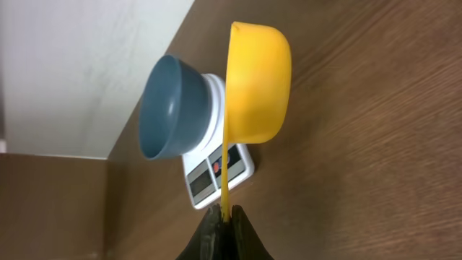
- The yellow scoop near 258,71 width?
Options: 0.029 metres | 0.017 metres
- 0.029 metres
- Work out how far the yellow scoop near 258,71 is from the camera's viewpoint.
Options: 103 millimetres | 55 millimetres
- 103 millimetres
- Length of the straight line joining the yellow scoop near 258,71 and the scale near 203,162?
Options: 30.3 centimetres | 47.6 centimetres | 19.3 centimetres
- 30.3 centimetres
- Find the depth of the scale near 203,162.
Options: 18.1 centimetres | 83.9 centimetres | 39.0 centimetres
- 39.0 centimetres
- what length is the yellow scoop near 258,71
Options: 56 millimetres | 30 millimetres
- 56 millimetres
